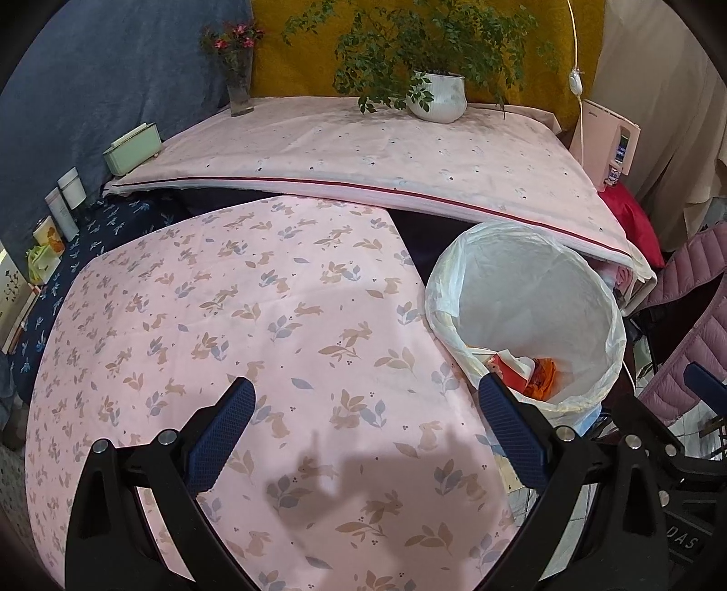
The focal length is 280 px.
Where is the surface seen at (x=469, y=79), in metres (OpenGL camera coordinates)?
(0.263, 0.542, -0.512)

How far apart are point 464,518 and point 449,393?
0.11 metres

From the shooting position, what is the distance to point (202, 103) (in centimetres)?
81.8

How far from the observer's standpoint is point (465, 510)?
0.497 feet

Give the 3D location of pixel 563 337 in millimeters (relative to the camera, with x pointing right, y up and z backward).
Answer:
(300, -63, -340)

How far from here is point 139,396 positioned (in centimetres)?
21.1

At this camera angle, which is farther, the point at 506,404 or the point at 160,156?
the point at 160,156

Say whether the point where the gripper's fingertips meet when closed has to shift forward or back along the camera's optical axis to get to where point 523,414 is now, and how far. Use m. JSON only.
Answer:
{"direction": "back", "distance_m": 0.059}

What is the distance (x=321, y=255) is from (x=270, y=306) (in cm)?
9.0

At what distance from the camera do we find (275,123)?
65.3cm

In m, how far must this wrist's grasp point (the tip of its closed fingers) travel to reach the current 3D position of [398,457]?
0.11

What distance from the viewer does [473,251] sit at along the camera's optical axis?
0.33 metres

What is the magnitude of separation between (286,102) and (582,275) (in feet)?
3.67

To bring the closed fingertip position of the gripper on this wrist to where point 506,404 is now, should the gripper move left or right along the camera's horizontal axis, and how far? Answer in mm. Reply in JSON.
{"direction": "right", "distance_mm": 47}

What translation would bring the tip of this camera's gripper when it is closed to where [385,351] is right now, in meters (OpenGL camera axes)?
(0.019, -0.015, -0.115)

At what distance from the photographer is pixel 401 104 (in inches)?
22.63

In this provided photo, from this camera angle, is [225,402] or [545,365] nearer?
[225,402]

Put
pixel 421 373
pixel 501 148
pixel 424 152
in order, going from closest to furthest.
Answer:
pixel 421 373, pixel 424 152, pixel 501 148

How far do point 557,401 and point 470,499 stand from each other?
189mm

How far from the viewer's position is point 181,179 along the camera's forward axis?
478 mm

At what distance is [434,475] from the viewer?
0.569 ft

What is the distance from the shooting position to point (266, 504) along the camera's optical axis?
6.30 inches

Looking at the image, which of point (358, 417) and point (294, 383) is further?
point (294, 383)

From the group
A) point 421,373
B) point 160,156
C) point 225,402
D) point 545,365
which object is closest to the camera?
point 225,402

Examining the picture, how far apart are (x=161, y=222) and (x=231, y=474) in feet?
2.42

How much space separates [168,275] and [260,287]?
0.527 ft

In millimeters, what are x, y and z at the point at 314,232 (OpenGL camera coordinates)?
(-67, 82, -361)
